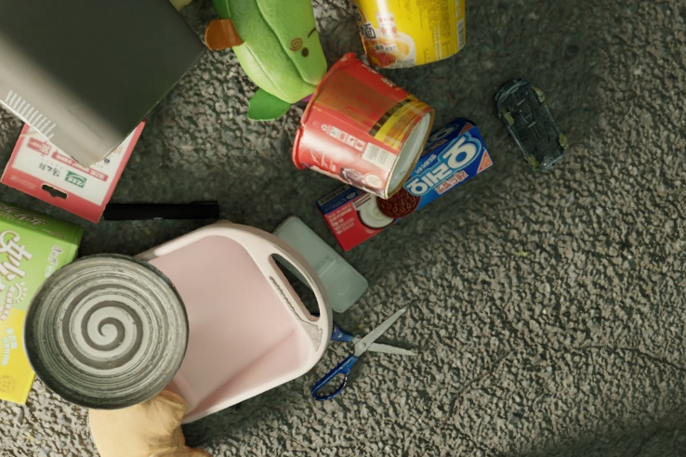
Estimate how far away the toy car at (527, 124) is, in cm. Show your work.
Edge pixels: (505, 83), (556, 163)
Real span across the view ~ 11.3 cm
Span in the image = sqrt((556 - 505)**2 + (163 - 83)**2) = 95 px
Focal length ~ 850 px
Depth = focal length * real span / span in the image = 850 * 11.3 / 95 = 101.1 cm
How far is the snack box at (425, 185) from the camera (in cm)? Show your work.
Edge pixels: (329, 228), (482, 137)
Real span across the view ~ 21.0 cm
Span in the image = sqrt((482 - 329)**2 + (228 - 137)**2) = 178 px
Depth = focal length * real span / span in the image = 850 * 21.0 / 178 = 100.3 cm
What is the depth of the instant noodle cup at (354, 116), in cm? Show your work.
Edge pixels: (355, 55), (299, 169)
Real span across the view ~ 13.7 cm
Span in the image = sqrt((355 - 299)**2 + (169 - 55)**2) = 127 px
Depth = focal length * real span / span in the image = 850 * 13.7 / 127 = 91.7 cm
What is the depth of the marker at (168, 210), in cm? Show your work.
Edge pixels: (103, 211), (219, 210)
Real span across the view ~ 13.4 cm
Span in the image = sqrt((219 - 103)**2 + (211 - 210)**2) = 116 px
Depth = focal length * real span / span in the image = 850 * 13.4 / 116 = 98.2 cm
